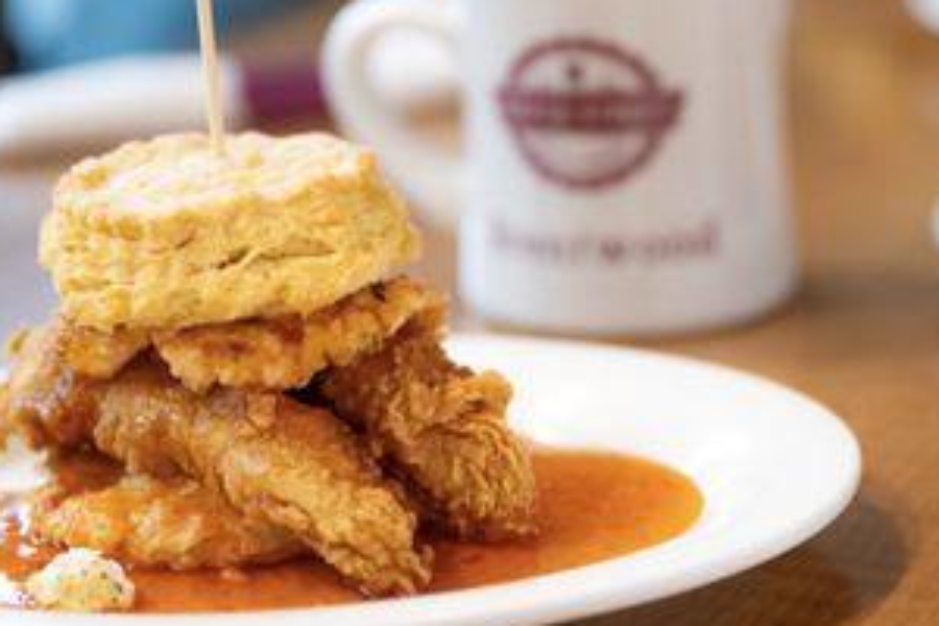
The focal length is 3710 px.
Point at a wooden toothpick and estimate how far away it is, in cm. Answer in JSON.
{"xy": [208, 35], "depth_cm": 77.9}
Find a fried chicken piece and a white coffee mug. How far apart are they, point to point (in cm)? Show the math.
Fried chicken piece: at (220, 455), depth ≈ 75.0 cm
White coffee mug: at (599, 107), depth ≈ 94.5 cm
Offset across the image ≈ 11.0 cm
Depth offset = 94.5 − 75.0 = 19.5 cm
Total distance = √(offset across the image² + depth offset²) = √(11.0² + 19.5²) = 22.4 cm
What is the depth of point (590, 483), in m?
0.796
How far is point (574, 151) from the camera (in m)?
0.946
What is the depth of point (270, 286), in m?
0.747
